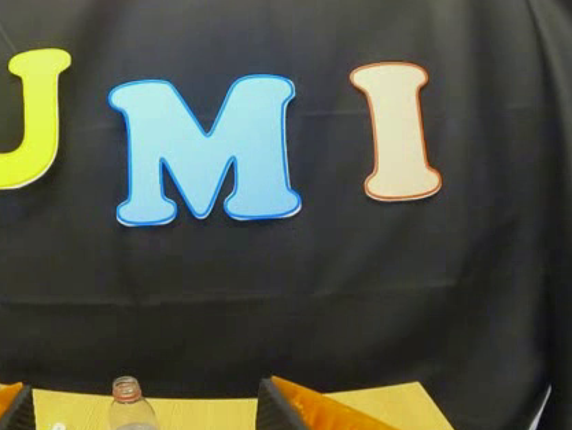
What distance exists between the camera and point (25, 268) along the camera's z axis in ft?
2.41

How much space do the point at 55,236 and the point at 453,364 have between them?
0.86 m

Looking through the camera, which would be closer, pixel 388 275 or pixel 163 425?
pixel 163 425

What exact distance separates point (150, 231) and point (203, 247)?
10.3 cm

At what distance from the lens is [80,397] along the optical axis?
65.3 cm

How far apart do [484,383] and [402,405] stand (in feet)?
0.99

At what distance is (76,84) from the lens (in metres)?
0.72

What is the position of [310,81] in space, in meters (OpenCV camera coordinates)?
(0.057, -0.273, 0.786)

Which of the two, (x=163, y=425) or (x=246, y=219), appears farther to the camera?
(x=246, y=219)

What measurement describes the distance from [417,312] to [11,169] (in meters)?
0.85

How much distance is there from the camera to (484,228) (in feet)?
2.74

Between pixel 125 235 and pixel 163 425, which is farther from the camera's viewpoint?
pixel 125 235

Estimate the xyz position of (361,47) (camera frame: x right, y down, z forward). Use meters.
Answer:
(0.166, -0.355, 0.795)

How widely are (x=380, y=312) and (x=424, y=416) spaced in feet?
0.83

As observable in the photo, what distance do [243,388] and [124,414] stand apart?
426 millimetres

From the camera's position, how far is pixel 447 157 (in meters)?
0.82

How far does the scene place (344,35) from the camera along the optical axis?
2.591ft

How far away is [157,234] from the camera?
76.6 cm

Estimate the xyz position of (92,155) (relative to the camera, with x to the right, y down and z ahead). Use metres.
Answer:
(-0.348, -0.123, 0.739)

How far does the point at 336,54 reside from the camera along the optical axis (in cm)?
78.9

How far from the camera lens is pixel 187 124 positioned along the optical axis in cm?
75.4
